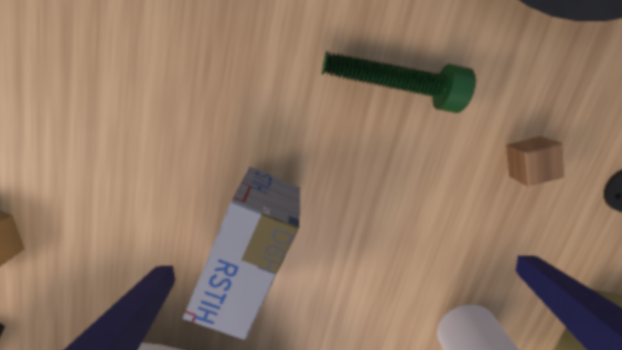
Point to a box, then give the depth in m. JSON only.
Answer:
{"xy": [247, 254], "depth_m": 0.156}

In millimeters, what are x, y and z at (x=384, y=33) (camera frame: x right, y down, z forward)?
(37, -72, 179)

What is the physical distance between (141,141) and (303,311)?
14.4 cm

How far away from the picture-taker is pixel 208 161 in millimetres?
197

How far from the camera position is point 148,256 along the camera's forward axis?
0.704 feet

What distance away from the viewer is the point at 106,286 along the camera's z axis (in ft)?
0.723

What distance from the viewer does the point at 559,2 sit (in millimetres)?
161

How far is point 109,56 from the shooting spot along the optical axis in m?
0.180

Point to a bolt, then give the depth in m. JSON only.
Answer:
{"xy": [443, 86], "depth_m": 0.171}

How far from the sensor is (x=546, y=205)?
0.210 m

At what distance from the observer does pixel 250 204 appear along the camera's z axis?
0.153m

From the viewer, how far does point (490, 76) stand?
0.187 meters

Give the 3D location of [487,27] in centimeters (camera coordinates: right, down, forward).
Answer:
(9.0, -7.4, 17.9)

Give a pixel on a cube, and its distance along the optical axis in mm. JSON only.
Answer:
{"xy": [535, 161], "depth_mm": 181}
